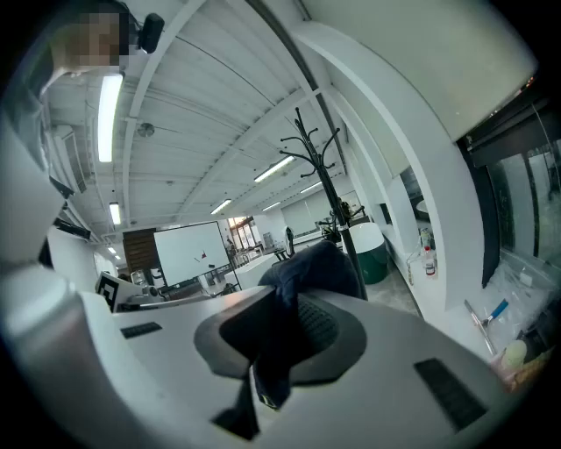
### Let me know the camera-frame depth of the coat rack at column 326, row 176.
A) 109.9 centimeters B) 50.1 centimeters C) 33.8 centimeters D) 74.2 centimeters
D)

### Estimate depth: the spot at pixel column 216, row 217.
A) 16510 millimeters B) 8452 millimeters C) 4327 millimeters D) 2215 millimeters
C)

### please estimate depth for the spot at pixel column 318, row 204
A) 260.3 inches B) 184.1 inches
B)

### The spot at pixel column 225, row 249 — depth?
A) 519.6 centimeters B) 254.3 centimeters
B)

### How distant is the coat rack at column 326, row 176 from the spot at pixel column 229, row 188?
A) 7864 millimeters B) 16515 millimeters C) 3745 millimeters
C)

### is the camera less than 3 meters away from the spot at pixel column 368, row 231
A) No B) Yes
B)

